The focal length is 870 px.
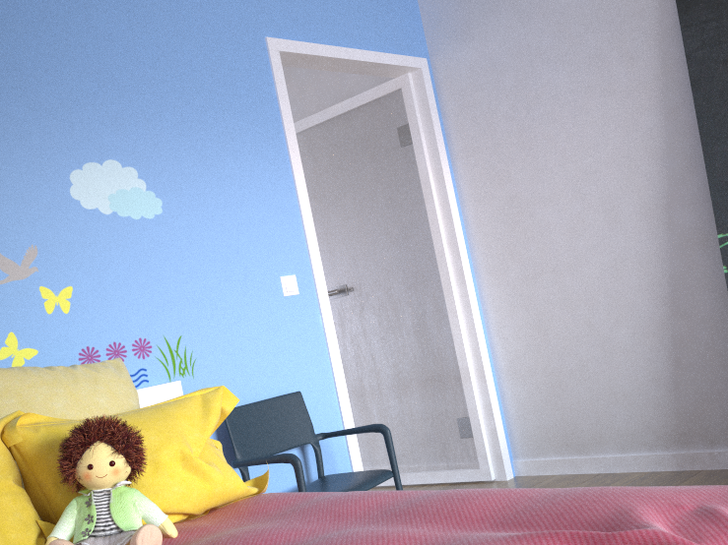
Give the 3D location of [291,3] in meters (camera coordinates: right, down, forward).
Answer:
(-0.31, -1.16, 3.81)

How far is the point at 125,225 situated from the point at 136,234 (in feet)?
0.16

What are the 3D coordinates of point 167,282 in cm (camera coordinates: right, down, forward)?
(-70, 4, 310)

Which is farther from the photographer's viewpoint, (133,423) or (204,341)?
(204,341)

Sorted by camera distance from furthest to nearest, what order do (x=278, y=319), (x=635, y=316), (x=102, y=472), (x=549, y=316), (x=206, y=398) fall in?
(x=549, y=316)
(x=635, y=316)
(x=278, y=319)
(x=206, y=398)
(x=102, y=472)

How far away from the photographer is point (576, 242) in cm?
393

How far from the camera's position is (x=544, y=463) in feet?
13.6

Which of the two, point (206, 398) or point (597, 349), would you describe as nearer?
point (206, 398)

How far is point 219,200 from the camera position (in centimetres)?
333

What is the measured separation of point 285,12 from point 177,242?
4.01ft

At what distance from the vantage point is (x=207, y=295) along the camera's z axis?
10.5 ft

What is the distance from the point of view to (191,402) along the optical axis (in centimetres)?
239

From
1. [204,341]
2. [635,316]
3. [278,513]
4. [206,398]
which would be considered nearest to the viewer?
[278,513]

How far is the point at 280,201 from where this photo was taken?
3.54 m

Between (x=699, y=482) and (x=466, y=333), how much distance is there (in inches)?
52.2

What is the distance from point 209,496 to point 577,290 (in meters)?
2.27

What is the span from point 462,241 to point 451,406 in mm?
834

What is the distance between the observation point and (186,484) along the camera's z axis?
84.9 inches

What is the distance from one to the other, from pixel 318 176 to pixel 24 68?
2136 millimetres

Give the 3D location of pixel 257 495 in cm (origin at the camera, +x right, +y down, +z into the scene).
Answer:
(-29, 61, 237)

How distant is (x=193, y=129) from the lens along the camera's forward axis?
3314 mm

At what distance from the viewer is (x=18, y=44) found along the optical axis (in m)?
2.89

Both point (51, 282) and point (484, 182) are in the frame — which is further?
point (484, 182)
